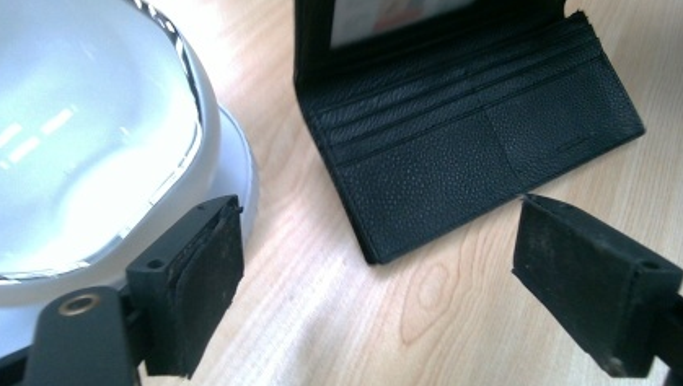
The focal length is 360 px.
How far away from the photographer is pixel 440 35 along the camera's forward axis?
0.196m

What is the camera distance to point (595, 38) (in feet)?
0.712

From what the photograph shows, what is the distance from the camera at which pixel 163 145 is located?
0.200 metres

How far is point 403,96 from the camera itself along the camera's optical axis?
0.635 feet

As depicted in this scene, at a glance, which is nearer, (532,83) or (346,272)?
(346,272)

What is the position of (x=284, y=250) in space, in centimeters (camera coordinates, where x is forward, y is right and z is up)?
(19.1, -3.1, -3.1)

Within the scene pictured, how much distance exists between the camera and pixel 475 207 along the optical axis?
188 mm

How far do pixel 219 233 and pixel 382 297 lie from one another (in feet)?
0.377

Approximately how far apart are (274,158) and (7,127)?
0.426 feet

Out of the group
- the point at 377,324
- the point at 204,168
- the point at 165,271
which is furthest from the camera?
the point at 377,324

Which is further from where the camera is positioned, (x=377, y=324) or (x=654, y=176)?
(x=654, y=176)

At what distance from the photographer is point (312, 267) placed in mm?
186

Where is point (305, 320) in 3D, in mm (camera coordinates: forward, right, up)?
(173, -18, -62)

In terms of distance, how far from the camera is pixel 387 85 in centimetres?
19.3

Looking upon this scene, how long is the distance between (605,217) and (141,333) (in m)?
0.227

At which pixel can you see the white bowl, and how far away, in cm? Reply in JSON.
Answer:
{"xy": [77, 145], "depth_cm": 19.5}

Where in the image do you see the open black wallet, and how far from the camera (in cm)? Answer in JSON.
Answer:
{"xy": [476, 137], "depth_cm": 19.6}

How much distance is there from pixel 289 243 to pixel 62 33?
145 millimetres

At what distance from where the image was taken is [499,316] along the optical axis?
17.2 cm
